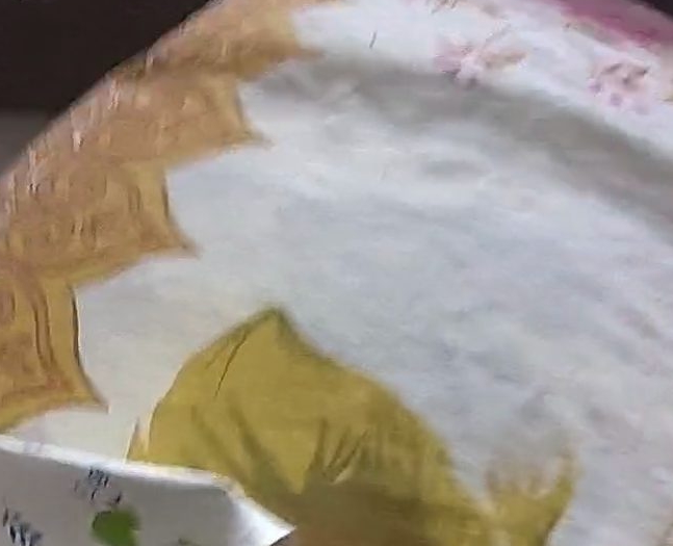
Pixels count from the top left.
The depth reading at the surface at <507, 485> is 16.0 centimeters.
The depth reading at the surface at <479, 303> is 19.7 centimeters.
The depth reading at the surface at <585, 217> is 22.4 centimeters.
